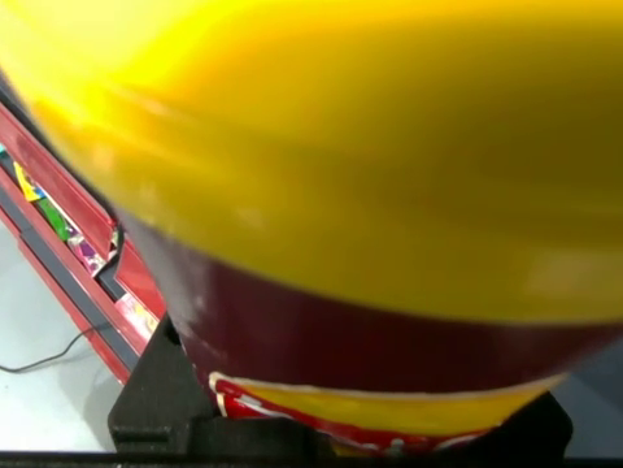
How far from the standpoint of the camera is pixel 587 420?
0.28 metres

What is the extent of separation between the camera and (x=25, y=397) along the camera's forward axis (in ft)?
3.49

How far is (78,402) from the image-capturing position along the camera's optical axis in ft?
3.50

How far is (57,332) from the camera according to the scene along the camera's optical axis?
45.45 inches

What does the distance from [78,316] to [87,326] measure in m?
0.05

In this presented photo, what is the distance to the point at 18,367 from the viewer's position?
110.2cm

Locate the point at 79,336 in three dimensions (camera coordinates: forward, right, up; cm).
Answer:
(115.2, -65.1, -28.7)

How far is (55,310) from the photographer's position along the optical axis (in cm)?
118.8

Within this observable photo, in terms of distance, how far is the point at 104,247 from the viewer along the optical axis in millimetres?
326

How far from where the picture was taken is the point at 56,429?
1031mm

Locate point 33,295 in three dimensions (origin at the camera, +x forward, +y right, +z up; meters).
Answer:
(1.206, -0.826, -0.184)

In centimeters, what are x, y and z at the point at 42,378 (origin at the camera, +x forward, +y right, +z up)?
(109.0, -72.1, -38.9)

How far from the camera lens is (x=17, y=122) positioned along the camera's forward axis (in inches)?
14.88
